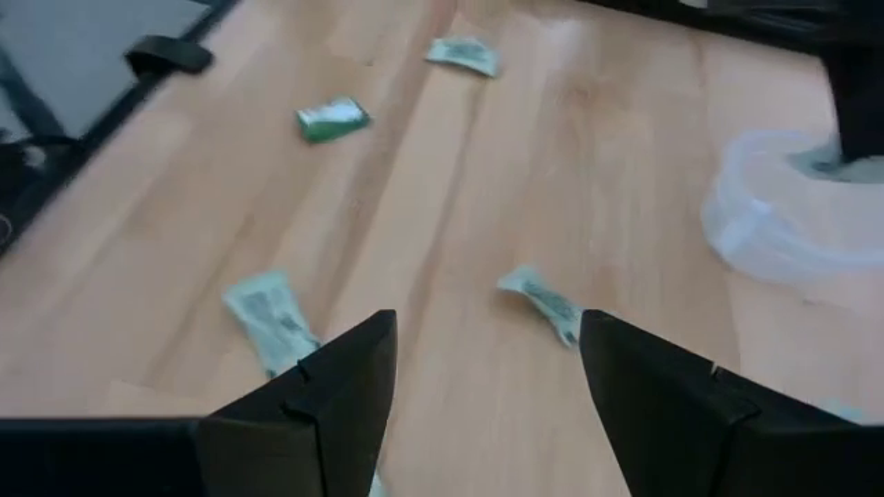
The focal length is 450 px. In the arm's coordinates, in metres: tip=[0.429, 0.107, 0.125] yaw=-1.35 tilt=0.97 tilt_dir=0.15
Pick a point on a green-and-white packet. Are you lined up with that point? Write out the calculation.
Green-and-white packet: at (459, 50)
Where the gripper would land if lowered straight down: (438, 444)
Offset right in the picture: about 0.014 m
Offset up in the picture: about 0.313 m
Picture right, in the arm's axes = (cos(yaw), sin(yaw)) = (cos(-1.35), sin(-1.35)) = (0.219, -0.976)
Picture up, in the arm's axes = (-sin(yaw), cos(yaw)) = (0.976, 0.219)
Move = offset right * picture right + offset up * picture up = 0.014 * (0.219, -0.976) + 0.313 * (0.976, 0.219) = (0.309, 0.055) m
Target = tip + move = (0.429, 0.107) + (0.309, 0.055) = (0.738, 0.162) m
Distance to move = sqrt(0.309^2 + 0.055^2) = 0.314 m
Lined up (within 0.02 m)? 0.314 >= 0.02, so no
